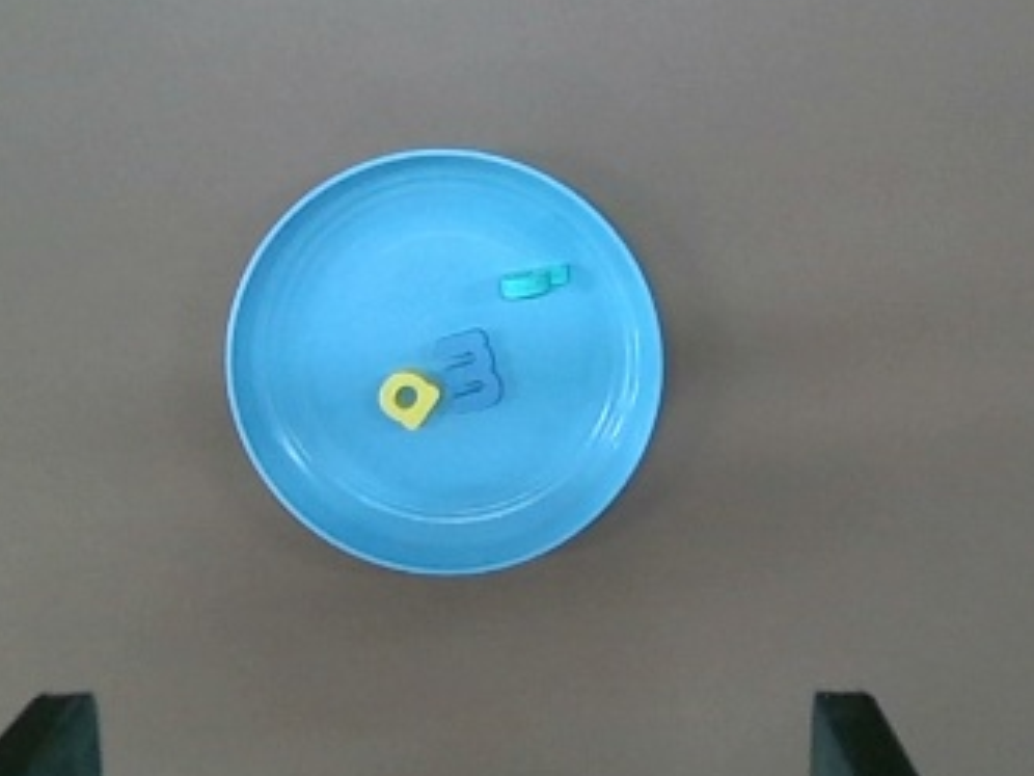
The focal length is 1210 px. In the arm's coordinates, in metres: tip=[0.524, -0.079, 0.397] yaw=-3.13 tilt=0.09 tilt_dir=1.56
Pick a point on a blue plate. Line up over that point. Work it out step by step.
Blue plate: pixel (406, 263)
Where the gripper would land: (515, 244)
Gap right in the image ≈ -0.050 m
Gap up in the image ≈ -0.007 m
Image right, in the arm's axes = (cos(yaw), sin(yaw)) = (cos(-3.13), sin(-3.13)) = (-1.000, -0.012)
Image up, in the arm's axes = (-sin(yaw), cos(yaw)) = (0.012, -1.000)
Move = gap right * image right + gap up * image up = -0.050 * (-1.000, -0.012) + (-0.007) * (0.012, -1.000) = (0.050, 0.008) m
New position = tip + move = (0.524, -0.079) + (0.050, 0.008) = (0.574, -0.071) m
Distance to move = sqrt(0.050^2 + 0.008^2) = 0.051 m
Lined up before moving (within 0.02 m)? 0.051 >= 0.02, so no
